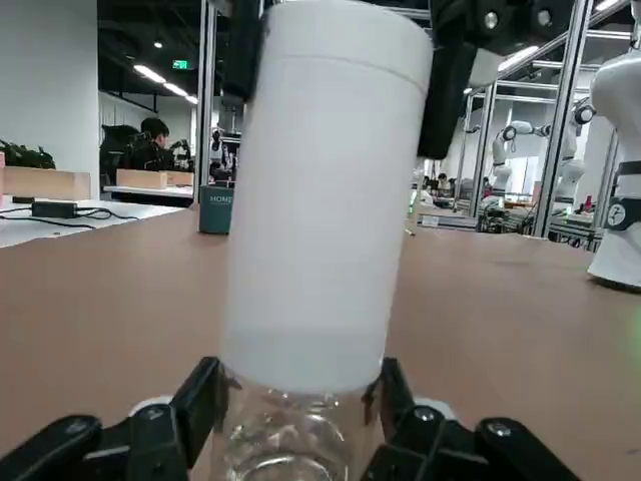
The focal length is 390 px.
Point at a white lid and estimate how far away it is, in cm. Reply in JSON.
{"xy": [321, 190], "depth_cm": 11.1}
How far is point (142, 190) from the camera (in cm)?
203.9
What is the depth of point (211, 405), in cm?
13.3
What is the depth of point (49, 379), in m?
0.241
